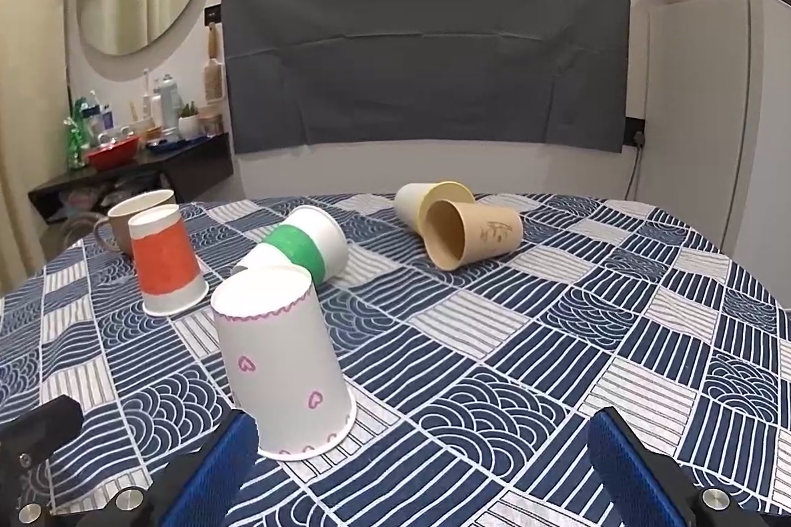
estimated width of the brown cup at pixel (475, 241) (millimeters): 57
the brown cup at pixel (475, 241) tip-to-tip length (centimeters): 10.1
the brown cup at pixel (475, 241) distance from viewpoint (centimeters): 37.8
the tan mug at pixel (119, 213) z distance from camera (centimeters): 44.0
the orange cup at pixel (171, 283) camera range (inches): 12.9
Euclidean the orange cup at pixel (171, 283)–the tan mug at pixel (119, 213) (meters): 0.231
